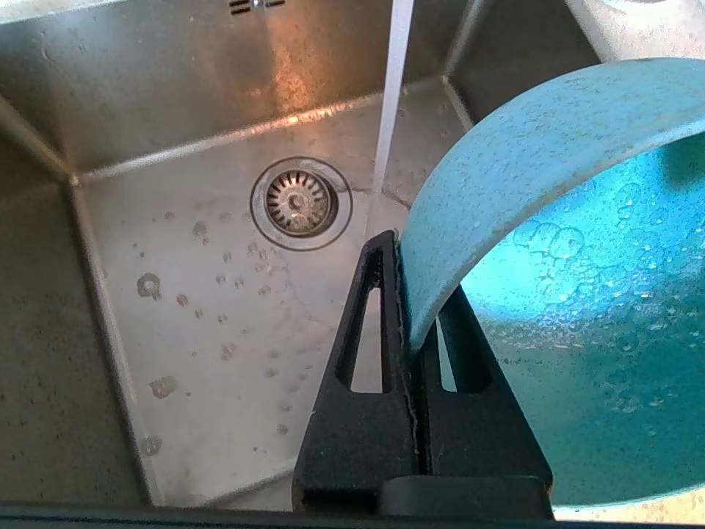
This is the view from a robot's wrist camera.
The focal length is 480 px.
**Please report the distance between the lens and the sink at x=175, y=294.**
50.8 cm.

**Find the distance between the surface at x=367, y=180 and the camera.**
56.6 cm.

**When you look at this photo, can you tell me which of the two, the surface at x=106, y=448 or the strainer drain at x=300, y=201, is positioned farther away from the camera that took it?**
The strainer drain at x=300, y=201.

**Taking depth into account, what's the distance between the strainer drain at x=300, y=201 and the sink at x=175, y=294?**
17.1 cm.

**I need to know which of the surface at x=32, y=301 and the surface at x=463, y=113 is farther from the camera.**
The surface at x=463, y=113.

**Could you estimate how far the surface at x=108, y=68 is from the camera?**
42.1 cm.

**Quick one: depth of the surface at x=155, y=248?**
51.9 cm.

